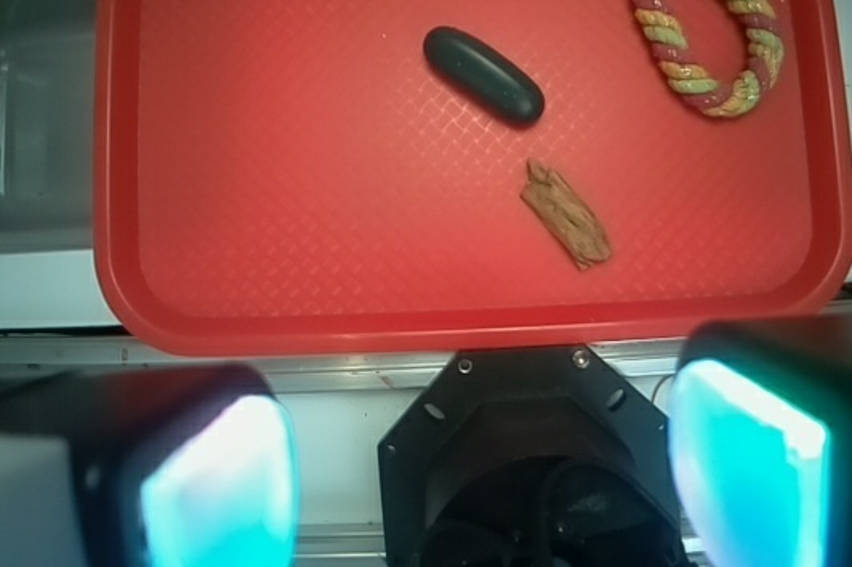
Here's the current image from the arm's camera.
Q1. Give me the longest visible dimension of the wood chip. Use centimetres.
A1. 6.4 cm

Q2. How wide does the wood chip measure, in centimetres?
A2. 2.3 cm

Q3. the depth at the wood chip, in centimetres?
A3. 27.7 cm

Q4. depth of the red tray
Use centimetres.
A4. 28.3 cm

